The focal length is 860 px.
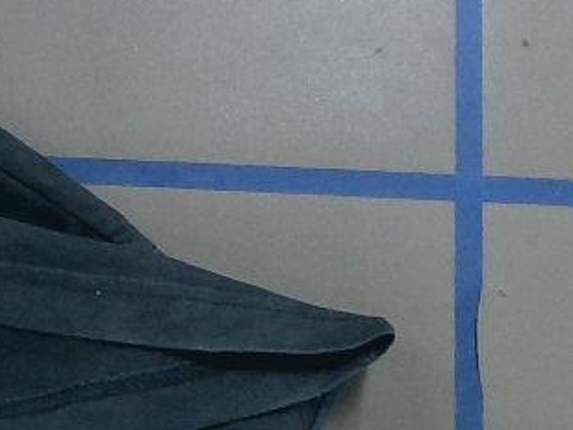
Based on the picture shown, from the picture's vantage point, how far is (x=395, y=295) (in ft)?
1.03

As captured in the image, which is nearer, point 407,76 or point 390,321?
point 390,321

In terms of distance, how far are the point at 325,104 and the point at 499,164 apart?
2.64 inches

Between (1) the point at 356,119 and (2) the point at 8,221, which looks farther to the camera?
(1) the point at 356,119

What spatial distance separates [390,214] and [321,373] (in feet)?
0.22

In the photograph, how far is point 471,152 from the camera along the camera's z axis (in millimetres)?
327

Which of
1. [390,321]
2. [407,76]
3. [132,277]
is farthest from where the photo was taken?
[407,76]

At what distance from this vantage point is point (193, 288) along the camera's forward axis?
0.29 metres

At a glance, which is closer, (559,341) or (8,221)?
(8,221)

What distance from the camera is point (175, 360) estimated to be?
287mm

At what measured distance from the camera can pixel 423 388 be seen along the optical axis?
30.7 cm

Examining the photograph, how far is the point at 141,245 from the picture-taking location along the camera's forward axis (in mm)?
300

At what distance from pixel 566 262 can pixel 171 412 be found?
0.15 meters

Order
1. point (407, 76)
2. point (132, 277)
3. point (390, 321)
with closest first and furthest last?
1. point (132, 277)
2. point (390, 321)
3. point (407, 76)

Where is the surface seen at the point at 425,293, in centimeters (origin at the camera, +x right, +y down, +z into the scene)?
(4.9, 2.8, 31.4)

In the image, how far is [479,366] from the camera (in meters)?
0.31

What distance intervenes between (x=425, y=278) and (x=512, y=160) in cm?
5.5

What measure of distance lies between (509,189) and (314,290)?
3.17 inches

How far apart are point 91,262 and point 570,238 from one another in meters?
0.17

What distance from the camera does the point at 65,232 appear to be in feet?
0.97

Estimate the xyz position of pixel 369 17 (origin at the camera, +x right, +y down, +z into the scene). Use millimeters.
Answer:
(31, -75, 334)

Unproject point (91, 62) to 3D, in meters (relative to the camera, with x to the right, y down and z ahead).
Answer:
(-0.074, -0.058, 0.321)

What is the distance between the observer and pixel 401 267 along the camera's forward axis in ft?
1.03
